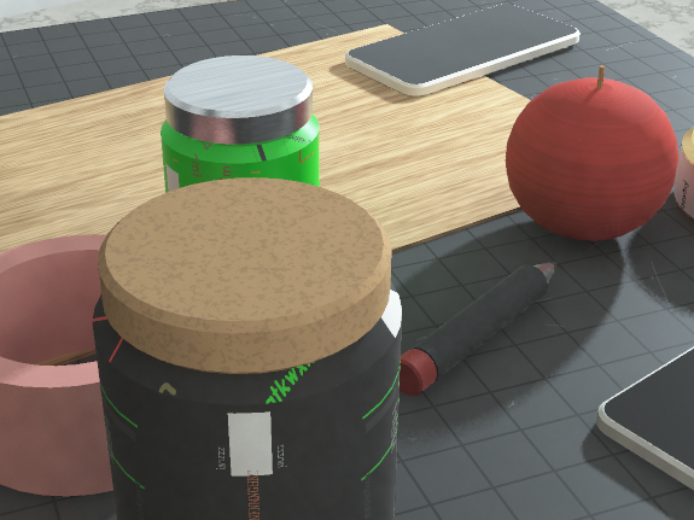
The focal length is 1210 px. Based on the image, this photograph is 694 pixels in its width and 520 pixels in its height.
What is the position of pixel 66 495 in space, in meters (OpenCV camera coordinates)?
(-0.098, 0.083, 0.421)

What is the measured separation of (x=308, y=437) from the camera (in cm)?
28.8

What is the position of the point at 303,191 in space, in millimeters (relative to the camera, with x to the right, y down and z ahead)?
(-12, -18, 325)

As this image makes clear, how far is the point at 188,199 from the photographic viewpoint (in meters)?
0.320

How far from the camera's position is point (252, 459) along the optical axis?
0.943 feet

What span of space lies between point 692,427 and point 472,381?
0.280 feet

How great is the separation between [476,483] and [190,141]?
0.170 m

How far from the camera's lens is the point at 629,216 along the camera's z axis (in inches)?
21.33

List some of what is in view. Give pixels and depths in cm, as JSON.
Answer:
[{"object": "phone", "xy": [460, 50], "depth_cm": 75.3}, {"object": "jar", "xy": [250, 378], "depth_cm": 28.0}]

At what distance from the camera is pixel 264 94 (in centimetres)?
47.3

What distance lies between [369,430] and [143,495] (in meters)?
0.060

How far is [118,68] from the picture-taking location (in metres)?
0.754

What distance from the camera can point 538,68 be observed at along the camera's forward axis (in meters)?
0.756

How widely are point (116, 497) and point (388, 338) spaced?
0.089 metres

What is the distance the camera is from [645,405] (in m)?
0.458
